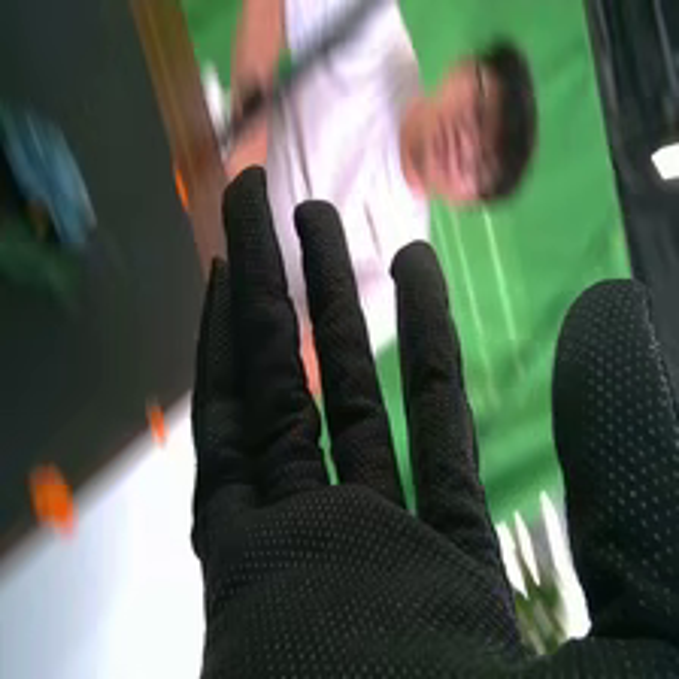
| depth at pixel (19, 574) | 0.168 m. |
| depth at pixel (632, 116) | 2.377 m. |
| depth at pixel (74, 398) | 0.213 m. |
